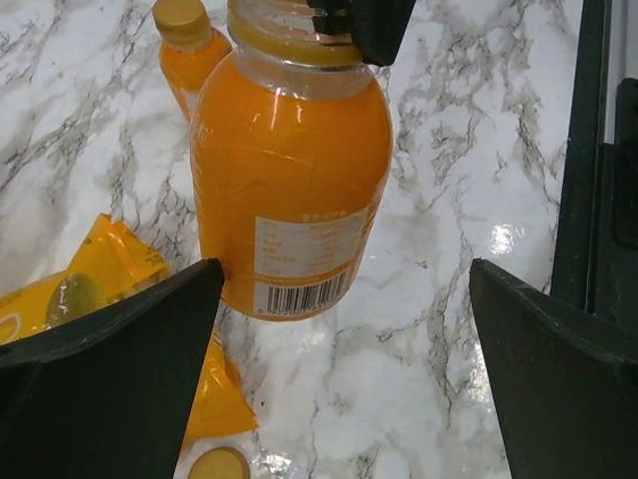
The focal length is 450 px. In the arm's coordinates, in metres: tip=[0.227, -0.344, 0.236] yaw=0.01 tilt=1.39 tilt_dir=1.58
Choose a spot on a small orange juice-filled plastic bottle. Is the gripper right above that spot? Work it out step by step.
Small orange juice-filled plastic bottle: at (292, 129)
Going straight down, the gripper lands at: (343, 270)
Offset right in the image: about -0.012 m
Offset up in the image: about 0.017 m
Image right, in the arm's axes = (cos(yaw), sin(yaw)) = (cos(0.01), sin(0.01)) = (1.000, 0.010)
Image up, in the arm's axes = (-sin(yaw), cos(yaw)) = (-0.010, 1.000)
Move = offset right * image right + offset up * image up = -0.012 * (1.000, 0.010) + 0.017 * (-0.010, 1.000) = (-0.012, 0.017) m
Goal = tip + move = (0.227, -0.344) + (-0.012, 0.017) = (0.215, -0.327) m
Distance to move = sqrt((-0.012)^2 + 0.017^2) = 0.021 m
Lined up (within 0.02 m)? 0.021 >= 0.02, so no
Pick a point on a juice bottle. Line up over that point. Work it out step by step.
Juice bottle: at (193, 47)
Going straight down, the gripper lands at: (343, 270)
Offset right in the image: about -0.128 m
Offset up in the image: about 0.235 m
Image right, in the arm's axes = (cos(yaw), sin(yaw)) = (cos(0.01), sin(0.01)) = (1.000, 0.010)
Image up, in the arm's axes = (-sin(yaw), cos(yaw)) = (-0.010, 1.000)
Move = offset right * image right + offset up * image up = -0.128 * (1.000, 0.010) + 0.235 * (-0.010, 1.000) = (-0.130, 0.234) m
Goal = tip + move = (0.227, -0.344) + (-0.130, 0.234) = (0.097, -0.110) m
Distance to move = sqrt((-0.130)^2 + 0.234^2) = 0.268 m
Lined up before the move (within 0.02 m)? 0.268 >= 0.02, so no
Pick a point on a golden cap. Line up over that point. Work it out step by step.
Golden cap: at (183, 26)
Going straight down, the gripper lands at: (343, 270)
Offset right in the image: about -0.130 m
Offset up in the image: about 0.235 m
Image right, in the arm's axes = (cos(yaw), sin(yaw)) = (cos(0.01), sin(0.01)) = (1.000, 0.010)
Image up, in the arm's axes = (-sin(yaw), cos(yaw)) = (-0.010, 1.000)
Move = offset right * image right + offset up * image up = -0.130 * (1.000, 0.010) + 0.235 * (-0.010, 1.000) = (-0.132, 0.234) m
Goal = tip + move = (0.227, -0.344) + (-0.132, 0.234) = (0.095, -0.110) m
Distance to move = sqrt((-0.132)^2 + 0.234^2) = 0.269 m
Lined up before the move (within 0.02 m)? 0.269 >= 0.02, so no
